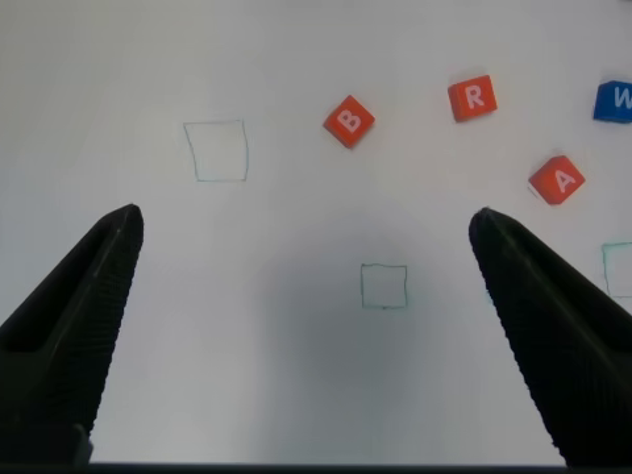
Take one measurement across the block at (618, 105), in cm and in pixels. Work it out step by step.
Actual size: about 3.3 cm
Opposite edges: (616, 121), (623, 81)
Size in pixels = sqrt((623 - 616)^2 + (121 - 81)^2) = 41 px
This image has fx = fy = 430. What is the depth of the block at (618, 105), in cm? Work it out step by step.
Depth = focal length * actual size / size in pixels = 430 * 3.3 / 41 = 34.6 cm
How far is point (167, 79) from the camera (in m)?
0.350
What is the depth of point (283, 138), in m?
0.356
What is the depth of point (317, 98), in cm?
35.5
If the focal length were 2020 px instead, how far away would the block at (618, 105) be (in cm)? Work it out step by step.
Depth = focal length * actual size / size in pixels = 2020 * 3.3 / 41 = 162.6 cm
